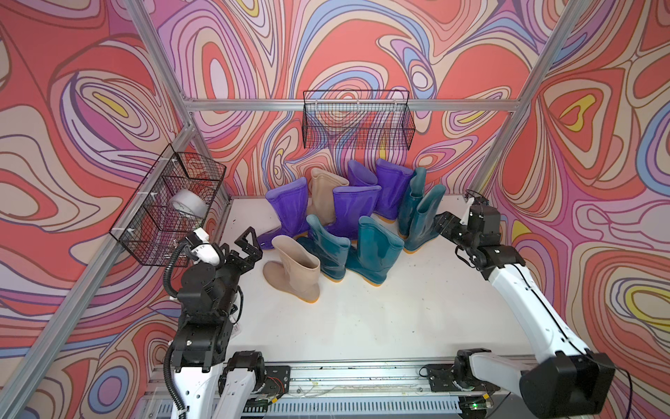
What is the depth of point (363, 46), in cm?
80.3
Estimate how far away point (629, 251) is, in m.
0.584
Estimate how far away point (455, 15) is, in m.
0.747
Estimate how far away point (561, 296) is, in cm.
76.3
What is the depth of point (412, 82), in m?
0.883
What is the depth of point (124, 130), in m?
0.675
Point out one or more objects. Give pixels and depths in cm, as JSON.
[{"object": "back thin purple rain boot", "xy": [358, 174], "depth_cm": 98.2}]
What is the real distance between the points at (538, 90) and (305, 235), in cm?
96.1
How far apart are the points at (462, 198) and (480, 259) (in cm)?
76.0
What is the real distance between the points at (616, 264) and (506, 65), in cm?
65.9
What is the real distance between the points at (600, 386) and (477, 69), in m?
0.877
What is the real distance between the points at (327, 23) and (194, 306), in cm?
82.4
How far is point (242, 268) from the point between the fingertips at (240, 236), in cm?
10.2
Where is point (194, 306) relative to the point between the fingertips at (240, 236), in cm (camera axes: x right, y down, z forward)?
-0.1, 10.7, -20.4
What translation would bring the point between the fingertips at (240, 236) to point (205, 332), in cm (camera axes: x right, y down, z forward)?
1.2, 15.4, -19.6
